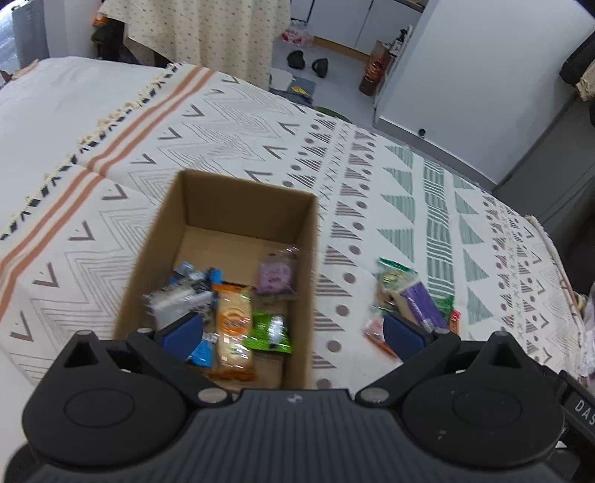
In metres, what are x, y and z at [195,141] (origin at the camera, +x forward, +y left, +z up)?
(0.456, 0.178, 0.193)

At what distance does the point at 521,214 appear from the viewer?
3.897 ft

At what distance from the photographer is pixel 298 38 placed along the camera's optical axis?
192.0 centimetres

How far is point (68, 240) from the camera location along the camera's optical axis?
11.59 inches

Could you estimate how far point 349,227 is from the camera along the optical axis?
412mm

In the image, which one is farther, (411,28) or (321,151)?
(411,28)

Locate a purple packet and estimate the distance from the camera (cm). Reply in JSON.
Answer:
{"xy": [422, 304], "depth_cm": 31.8}

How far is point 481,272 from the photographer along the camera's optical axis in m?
0.440

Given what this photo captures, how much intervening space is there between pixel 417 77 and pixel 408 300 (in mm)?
1395

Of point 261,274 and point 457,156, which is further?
point 457,156

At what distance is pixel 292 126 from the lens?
535 millimetres

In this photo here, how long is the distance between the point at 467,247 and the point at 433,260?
10.9 cm

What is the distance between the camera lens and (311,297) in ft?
0.761

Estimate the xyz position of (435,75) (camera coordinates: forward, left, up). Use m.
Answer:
(1.117, -0.749, 0.915)

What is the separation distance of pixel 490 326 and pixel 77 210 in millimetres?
702

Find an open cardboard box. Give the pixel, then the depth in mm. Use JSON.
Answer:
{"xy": [238, 193], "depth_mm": 297}

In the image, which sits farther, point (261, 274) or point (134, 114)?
point (134, 114)

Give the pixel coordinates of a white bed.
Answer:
(55, 108)

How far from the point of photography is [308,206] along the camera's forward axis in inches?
12.08

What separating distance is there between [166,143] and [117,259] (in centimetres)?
24.5
